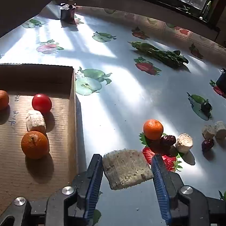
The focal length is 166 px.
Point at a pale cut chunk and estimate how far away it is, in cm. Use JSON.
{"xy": [127, 169], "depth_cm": 10.2}
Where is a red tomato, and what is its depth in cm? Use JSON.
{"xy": [42, 103], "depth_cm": 21.7}
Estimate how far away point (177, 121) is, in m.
0.31
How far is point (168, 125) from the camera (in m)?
0.30
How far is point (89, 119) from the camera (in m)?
0.26
